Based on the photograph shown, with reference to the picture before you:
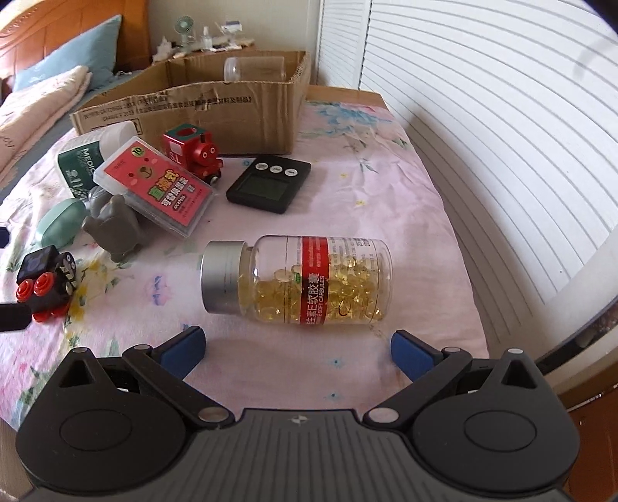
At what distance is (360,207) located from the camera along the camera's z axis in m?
0.22

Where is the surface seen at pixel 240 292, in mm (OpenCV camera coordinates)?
(-27, 13, 132)

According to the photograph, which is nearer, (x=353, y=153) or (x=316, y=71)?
(x=353, y=153)

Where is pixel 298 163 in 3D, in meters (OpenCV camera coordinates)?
(0.000, -0.090, 0.248)

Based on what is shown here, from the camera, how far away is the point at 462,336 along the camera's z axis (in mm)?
152

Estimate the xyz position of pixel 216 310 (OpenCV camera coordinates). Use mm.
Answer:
(-42, 24, 141)

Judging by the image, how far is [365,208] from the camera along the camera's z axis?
0.22 metres

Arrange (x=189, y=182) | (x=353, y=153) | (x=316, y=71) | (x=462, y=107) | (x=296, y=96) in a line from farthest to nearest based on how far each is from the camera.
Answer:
(x=316, y=71) → (x=462, y=107) → (x=353, y=153) → (x=296, y=96) → (x=189, y=182)

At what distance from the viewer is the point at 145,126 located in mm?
232

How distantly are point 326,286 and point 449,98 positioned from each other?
0.43m

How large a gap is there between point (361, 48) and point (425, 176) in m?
0.65

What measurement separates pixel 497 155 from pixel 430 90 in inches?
7.94

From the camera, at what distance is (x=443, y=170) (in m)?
0.42

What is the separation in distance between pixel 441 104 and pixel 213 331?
48.4 centimetres

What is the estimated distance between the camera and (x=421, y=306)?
6.50 inches

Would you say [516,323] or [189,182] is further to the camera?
[516,323]

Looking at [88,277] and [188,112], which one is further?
[188,112]

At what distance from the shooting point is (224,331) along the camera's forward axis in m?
0.15

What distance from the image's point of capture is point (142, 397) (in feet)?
0.18

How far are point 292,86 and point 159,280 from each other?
0.609 feet

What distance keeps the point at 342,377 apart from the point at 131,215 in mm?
168

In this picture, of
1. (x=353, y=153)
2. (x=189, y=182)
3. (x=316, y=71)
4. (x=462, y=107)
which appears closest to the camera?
(x=189, y=182)

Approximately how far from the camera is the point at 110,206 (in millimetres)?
158
